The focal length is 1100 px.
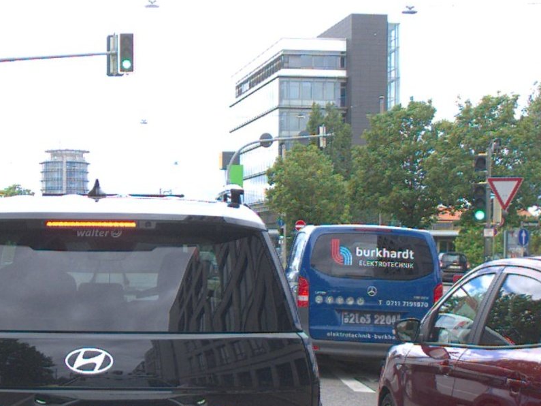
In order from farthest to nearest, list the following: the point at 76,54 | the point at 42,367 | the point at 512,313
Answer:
the point at 76,54, the point at 512,313, the point at 42,367

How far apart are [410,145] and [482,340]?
58851 mm

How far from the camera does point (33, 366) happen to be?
3605mm

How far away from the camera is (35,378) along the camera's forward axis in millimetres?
3580

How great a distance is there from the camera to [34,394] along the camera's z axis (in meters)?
3.61

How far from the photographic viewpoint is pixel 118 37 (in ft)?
87.7

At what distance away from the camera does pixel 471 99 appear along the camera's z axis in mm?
60136

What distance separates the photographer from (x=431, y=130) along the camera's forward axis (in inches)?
2608

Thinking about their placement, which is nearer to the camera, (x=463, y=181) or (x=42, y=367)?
(x=42, y=367)

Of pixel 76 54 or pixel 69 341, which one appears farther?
pixel 76 54

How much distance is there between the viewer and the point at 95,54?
26721 millimetres

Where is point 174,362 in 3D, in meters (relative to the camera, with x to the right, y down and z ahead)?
(-0.32, 0.51, 3.67)

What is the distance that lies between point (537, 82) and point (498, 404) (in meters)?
59.8

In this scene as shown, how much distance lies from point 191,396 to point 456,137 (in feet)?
186

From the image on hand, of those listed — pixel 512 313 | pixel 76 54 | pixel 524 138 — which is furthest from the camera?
pixel 524 138

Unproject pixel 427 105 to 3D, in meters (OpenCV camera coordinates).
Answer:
(9.10, -5.42, 66.15)

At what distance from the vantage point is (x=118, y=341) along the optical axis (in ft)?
12.4

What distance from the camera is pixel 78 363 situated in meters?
3.60

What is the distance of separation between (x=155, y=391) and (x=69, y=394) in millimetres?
296

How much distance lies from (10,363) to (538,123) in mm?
61610

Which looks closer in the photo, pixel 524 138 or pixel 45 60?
pixel 45 60

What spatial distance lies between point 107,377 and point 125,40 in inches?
922

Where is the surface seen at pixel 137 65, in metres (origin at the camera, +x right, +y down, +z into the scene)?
(-3.22, -3.17, 26.52)
